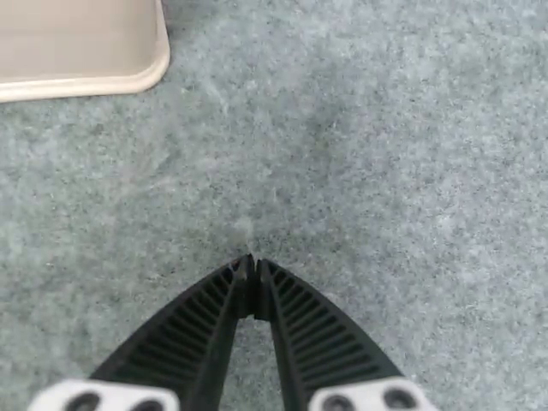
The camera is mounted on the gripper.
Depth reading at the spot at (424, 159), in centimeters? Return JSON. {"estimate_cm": 17.1}
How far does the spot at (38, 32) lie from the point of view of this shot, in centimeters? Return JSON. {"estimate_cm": 11.2}
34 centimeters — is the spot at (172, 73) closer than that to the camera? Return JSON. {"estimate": true}
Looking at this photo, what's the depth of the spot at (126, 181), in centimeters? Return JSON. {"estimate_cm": 14.4}
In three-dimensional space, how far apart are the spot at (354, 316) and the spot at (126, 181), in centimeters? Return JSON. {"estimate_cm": 10.1}
